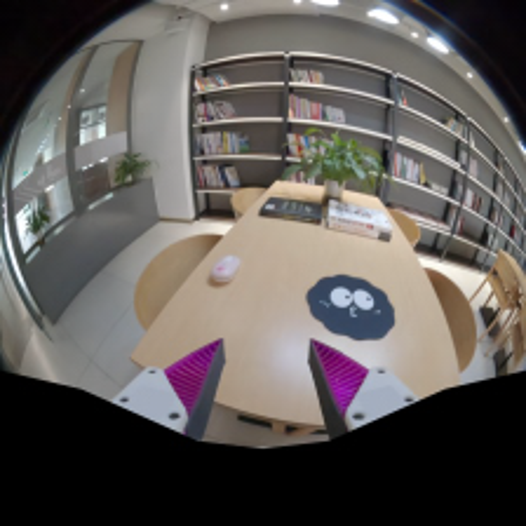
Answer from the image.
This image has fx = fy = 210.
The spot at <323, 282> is 0 millimetres above the table.
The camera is 332 millimetres above the table.
